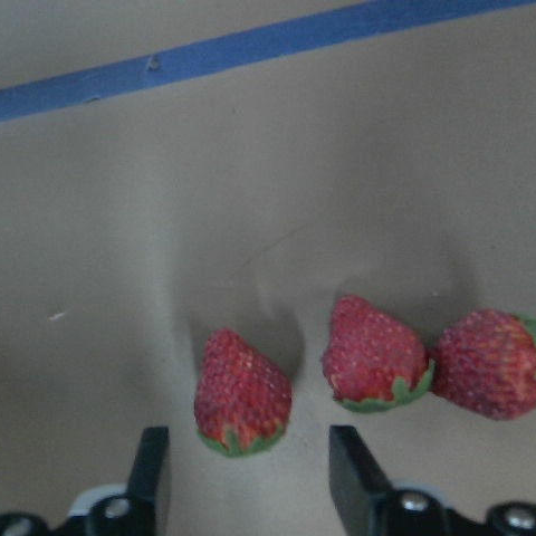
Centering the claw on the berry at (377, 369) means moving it 3.5 cm to the right and 3.1 cm up.
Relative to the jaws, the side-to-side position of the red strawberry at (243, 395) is 0.2 cm to the left.
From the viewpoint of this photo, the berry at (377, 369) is 14.6 cm away.
